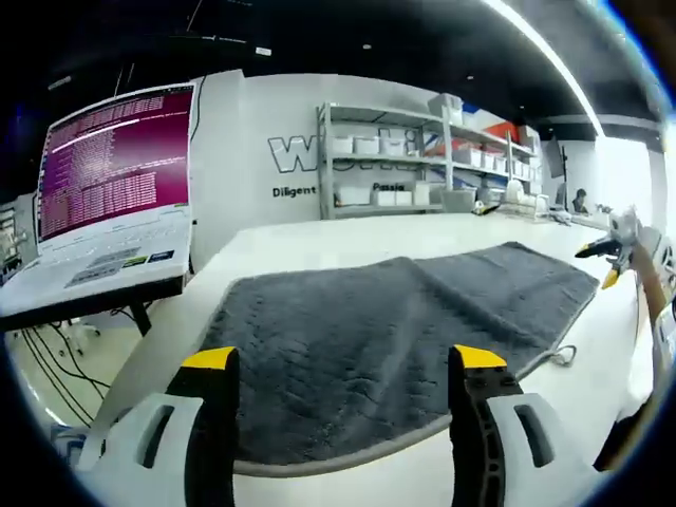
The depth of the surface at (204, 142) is 199.7 centimeters.
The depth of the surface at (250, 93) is 209.5 centimeters.
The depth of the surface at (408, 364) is 17.0 centimeters.
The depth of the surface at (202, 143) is 199.0 centimeters.
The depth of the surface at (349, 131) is 258.6 centimeters.
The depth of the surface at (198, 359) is 8.2 centimeters.
